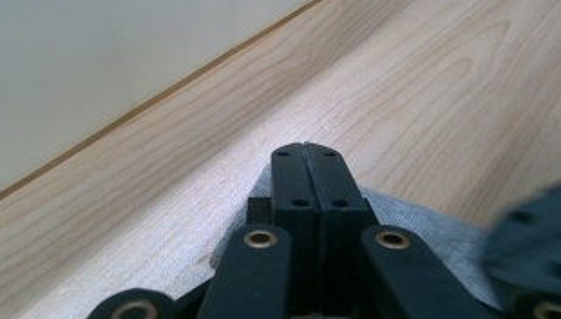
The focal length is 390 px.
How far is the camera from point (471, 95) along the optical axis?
0.181 metres

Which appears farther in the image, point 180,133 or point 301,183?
point 180,133

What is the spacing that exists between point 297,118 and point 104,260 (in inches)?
3.60

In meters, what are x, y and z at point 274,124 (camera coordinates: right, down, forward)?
(-0.003, -0.015, 0.164)

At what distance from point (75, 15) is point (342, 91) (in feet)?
0.363

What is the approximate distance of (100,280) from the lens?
118 mm

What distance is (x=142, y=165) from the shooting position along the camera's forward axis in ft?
0.482

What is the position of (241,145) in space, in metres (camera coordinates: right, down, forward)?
(-0.016, -0.005, 0.155)

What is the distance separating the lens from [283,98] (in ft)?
0.570

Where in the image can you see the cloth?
(424, 232)

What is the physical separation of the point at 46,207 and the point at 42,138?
2.4 cm

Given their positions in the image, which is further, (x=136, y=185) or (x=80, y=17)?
(x=136, y=185)

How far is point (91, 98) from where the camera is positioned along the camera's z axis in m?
0.137

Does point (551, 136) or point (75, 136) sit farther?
point (551, 136)

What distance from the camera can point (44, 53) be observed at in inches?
4.48

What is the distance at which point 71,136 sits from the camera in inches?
5.52

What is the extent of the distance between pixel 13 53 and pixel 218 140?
74 millimetres

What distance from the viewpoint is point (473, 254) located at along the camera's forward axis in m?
0.088
